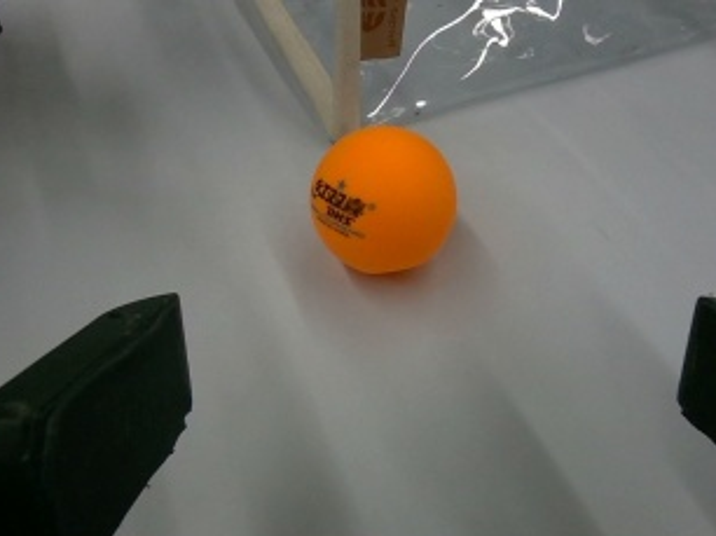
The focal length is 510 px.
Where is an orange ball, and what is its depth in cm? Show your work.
Position in the image: (382, 183)
Opposite edges: (383, 127), (383, 272)
Span in the image = 272 - 127 = 145 px
True span ≈ 3.7 cm
Distance = focal length · true span / span in the image = 510 · 3.7 / 145 = 13.0 cm
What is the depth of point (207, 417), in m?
0.128
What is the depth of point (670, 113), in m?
0.194
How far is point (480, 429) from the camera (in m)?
0.127
